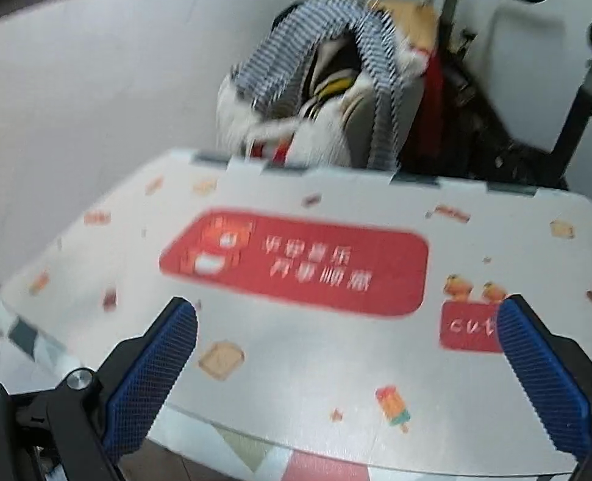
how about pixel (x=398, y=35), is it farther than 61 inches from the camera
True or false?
false
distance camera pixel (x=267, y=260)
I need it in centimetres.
Looks like 52.8 centimetres.
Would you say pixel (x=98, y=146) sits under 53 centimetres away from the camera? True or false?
false
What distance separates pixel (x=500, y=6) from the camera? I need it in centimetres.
It's 106.3 centimetres away.
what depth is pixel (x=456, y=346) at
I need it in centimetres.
36.6 centimetres, roughly.
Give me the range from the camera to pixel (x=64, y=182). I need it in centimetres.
The depth is 114.6 centimetres.
